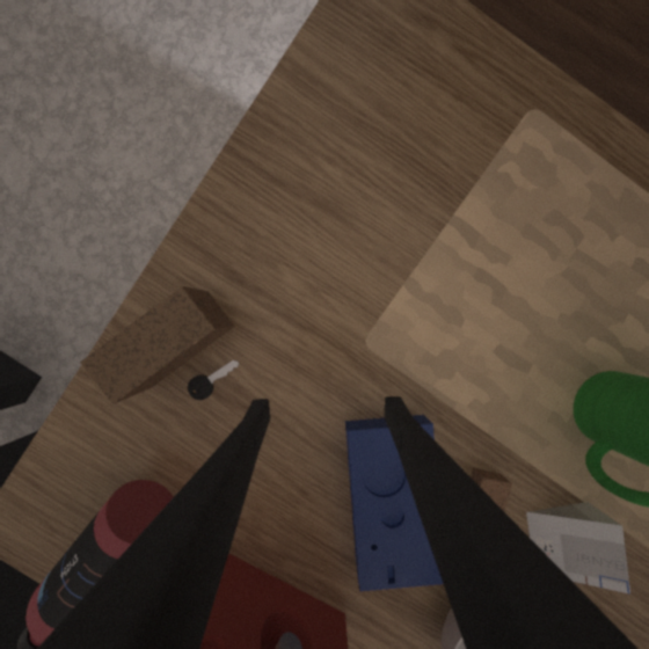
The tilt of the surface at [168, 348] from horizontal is 0 deg.
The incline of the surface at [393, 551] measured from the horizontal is 0 deg.
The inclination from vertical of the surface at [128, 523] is 0 deg.
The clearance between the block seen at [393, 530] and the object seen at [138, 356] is 0.139m.
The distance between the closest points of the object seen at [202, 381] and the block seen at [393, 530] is 0.115m.
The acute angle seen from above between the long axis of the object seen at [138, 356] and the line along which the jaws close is 35 deg.
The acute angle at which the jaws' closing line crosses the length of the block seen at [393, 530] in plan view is 87 deg.
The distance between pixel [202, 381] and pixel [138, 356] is 0.061m.
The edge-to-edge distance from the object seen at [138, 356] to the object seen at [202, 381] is 0.015m.
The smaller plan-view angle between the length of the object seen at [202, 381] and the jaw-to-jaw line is 24 deg.
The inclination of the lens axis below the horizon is 88 deg.
